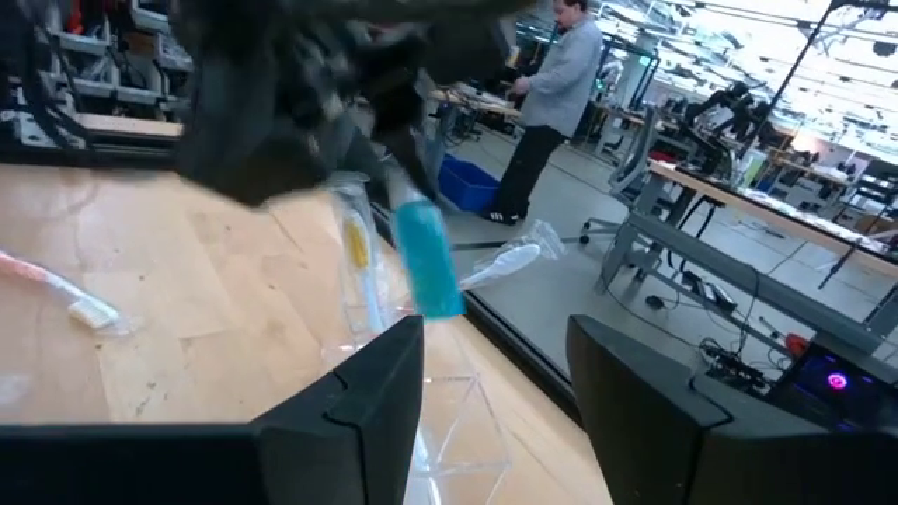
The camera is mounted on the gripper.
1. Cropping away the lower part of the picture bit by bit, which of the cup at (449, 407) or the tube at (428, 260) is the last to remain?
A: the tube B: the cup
A
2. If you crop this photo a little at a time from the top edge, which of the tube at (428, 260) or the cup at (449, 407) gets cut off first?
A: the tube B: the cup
A
